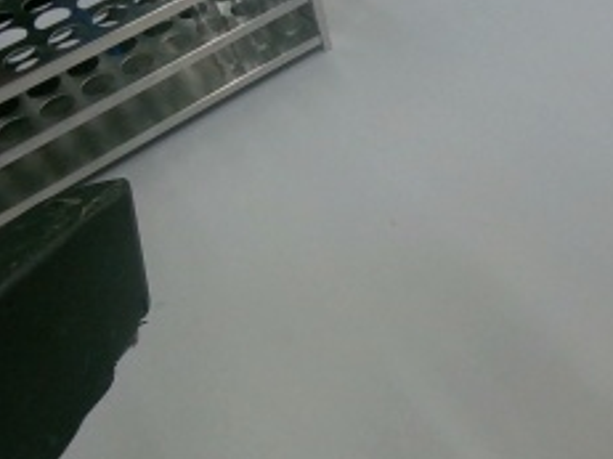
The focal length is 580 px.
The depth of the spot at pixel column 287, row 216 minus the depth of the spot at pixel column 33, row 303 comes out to 0.218 m.
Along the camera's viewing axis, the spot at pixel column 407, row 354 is 0.228 m out.
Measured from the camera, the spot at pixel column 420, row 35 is 0.351 m away.
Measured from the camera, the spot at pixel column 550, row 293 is 0.227 m away.
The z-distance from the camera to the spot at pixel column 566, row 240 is 0.240 m.
